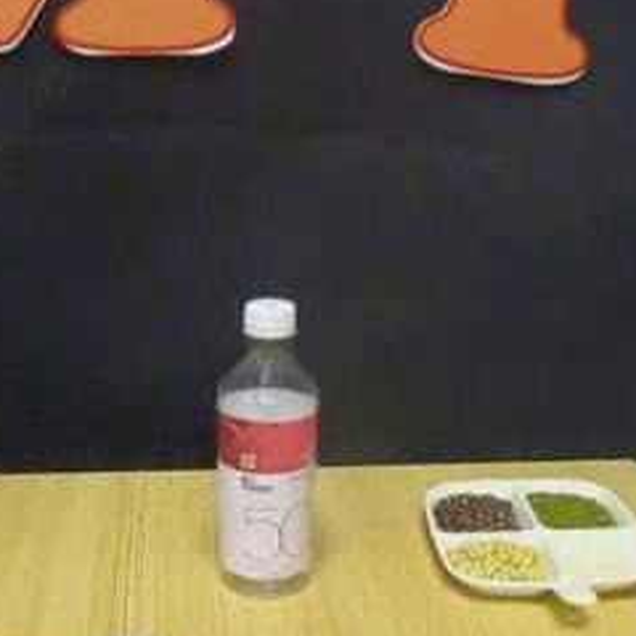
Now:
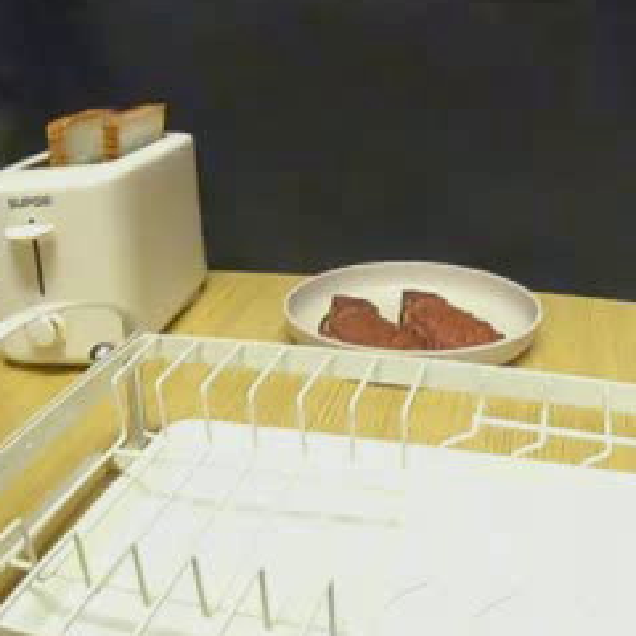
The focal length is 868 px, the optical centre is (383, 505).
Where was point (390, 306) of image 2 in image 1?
out of view
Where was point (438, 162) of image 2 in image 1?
out of view
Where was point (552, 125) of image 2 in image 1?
out of view
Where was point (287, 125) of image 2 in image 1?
out of view
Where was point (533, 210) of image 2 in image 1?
out of view
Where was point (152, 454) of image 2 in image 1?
out of view
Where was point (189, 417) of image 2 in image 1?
out of view
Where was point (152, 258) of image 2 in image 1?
out of view
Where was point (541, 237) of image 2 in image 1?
out of view
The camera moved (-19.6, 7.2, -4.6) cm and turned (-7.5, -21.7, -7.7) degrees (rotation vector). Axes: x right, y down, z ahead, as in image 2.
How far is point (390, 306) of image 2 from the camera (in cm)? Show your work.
Same point in image 1: out of view, so can't triangulate
Depth by eye: about 69.1 cm
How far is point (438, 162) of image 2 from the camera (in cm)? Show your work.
Same point in image 1: out of view, so can't triangulate
Depth by eye: about 77.8 cm
